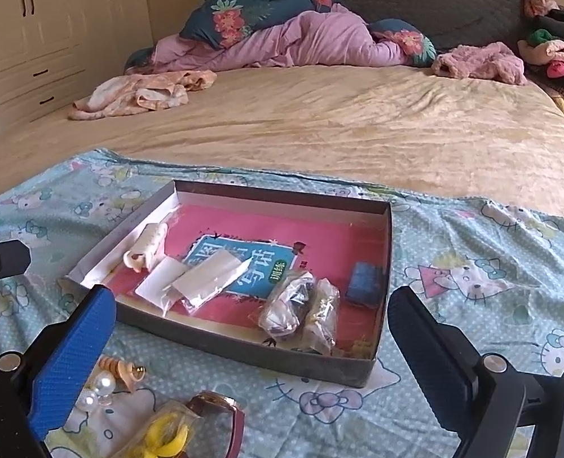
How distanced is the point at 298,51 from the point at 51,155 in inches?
43.85

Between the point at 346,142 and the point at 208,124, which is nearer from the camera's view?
the point at 346,142

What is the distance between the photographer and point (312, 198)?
0.429m

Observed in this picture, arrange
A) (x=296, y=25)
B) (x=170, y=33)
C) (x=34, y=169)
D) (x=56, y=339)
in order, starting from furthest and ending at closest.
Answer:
1. (x=170, y=33)
2. (x=296, y=25)
3. (x=34, y=169)
4. (x=56, y=339)

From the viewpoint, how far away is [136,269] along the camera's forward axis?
343 mm

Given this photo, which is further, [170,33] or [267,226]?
[170,33]

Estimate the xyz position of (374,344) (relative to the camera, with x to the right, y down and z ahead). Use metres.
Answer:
(0.074, 0.093, 0.260)

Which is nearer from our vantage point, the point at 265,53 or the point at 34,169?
the point at 34,169

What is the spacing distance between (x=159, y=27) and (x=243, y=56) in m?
1.674

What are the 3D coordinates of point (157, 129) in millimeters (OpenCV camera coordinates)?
(-309, -244, 794)

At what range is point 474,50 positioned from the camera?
1.171 meters

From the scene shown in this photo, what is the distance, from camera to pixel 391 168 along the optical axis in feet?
1.811

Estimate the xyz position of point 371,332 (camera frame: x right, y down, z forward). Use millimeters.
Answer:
(80, 92, 291)

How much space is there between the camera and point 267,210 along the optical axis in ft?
1.478

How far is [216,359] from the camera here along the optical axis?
10.90 inches

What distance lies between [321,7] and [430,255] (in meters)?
1.663

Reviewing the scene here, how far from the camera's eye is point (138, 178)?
567 millimetres

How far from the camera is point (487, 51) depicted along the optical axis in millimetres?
1161

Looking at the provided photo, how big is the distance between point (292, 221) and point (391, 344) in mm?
209

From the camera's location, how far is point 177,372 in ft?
0.864

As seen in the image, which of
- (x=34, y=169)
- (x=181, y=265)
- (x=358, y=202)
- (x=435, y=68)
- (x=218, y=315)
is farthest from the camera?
(x=435, y=68)

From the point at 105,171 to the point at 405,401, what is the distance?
612 millimetres

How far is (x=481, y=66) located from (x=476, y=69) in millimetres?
34
